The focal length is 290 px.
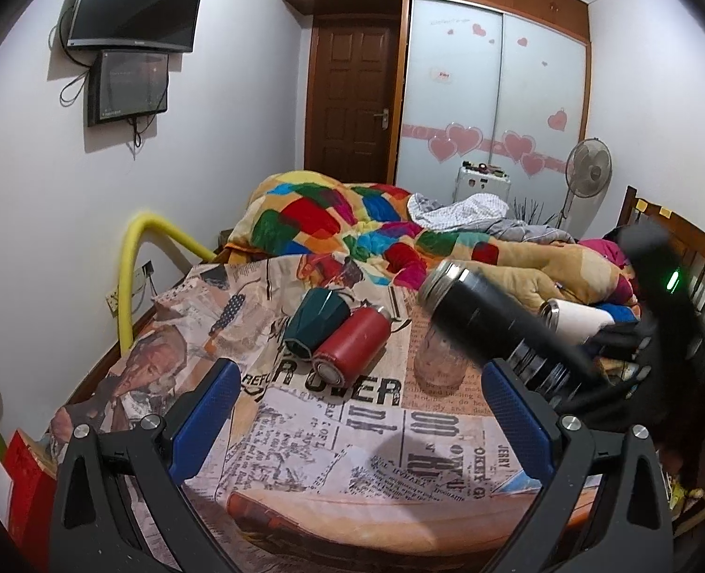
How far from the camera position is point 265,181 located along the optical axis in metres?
1.057

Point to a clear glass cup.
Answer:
[438,362]

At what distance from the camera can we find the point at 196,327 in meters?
0.483

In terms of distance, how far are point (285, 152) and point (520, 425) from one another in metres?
2.900

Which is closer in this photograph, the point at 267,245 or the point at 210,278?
the point at 210,278

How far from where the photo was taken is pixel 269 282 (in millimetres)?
705

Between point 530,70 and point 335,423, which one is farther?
point 530,70

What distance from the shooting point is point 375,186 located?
120.9 cm

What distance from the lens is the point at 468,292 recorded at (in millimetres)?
186

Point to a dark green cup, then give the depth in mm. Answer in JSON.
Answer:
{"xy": [316, 322], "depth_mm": 372}

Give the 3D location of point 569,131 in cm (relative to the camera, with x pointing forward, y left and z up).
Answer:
(157.0, -173.2, 123.2)

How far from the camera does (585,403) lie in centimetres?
11.2

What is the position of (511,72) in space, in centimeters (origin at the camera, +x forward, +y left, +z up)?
(147.4, -118.4, 160.5)

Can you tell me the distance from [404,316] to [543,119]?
85.14 inches

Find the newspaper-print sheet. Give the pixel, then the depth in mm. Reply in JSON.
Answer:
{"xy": [314, 427], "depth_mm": 304}

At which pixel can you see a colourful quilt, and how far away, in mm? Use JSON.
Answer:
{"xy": [360, 226], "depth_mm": 990}

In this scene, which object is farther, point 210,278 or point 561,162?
point 561,162

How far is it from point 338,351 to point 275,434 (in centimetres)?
12.6

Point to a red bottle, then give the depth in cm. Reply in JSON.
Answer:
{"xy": [351, 348], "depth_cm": 34.3}

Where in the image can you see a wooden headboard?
(689,245)

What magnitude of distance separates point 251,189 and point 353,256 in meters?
1.607

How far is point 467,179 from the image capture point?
1.726m

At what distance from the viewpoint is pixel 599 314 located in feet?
1.114
